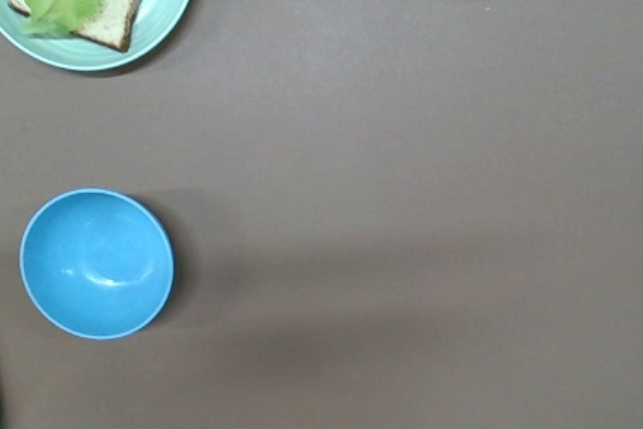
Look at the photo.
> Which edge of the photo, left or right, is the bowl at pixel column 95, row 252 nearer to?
Left
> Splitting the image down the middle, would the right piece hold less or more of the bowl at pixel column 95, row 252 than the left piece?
Less
